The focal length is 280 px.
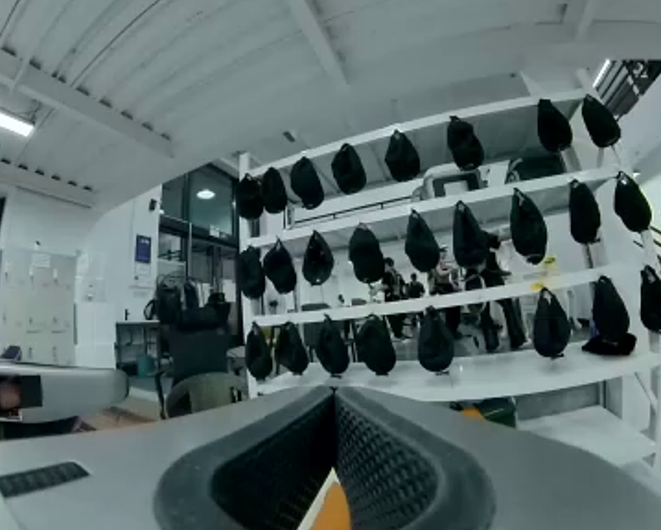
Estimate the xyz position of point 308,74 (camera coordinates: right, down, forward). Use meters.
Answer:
(-0.184, -1.544, 1.975)

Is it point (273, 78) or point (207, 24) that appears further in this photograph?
point (273, 78)

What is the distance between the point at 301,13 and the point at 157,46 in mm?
1106

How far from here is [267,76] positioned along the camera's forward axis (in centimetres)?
195.9

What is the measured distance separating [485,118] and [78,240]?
16.056ft

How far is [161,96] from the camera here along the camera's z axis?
2.000m

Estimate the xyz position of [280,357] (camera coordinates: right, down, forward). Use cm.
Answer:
(-23.7, 44.5, 128.7)

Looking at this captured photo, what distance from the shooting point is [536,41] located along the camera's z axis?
1429 millimetres

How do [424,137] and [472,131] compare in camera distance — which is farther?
[424,137]

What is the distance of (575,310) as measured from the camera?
8.688 feet

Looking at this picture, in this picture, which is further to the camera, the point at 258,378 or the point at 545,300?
the point at 258,378

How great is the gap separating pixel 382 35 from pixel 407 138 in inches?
46.69

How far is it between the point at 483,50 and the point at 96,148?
12.931ft

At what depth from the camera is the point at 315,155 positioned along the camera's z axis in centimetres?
138.8

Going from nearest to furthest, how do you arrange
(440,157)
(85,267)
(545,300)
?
(545,300)
(440,157)
(85,267)

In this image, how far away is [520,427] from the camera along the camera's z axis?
50.82 inches

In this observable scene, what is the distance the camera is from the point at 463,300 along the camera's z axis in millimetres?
1065

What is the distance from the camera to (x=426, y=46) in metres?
1.714

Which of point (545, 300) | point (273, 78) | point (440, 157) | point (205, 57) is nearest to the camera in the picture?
point (545, 300)

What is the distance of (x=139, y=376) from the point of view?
3523 millimetres

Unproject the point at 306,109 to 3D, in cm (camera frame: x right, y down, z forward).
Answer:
(-22.8, -145.6, 238.3)

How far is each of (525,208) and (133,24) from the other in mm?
2544

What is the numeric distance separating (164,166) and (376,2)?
113.20 inches
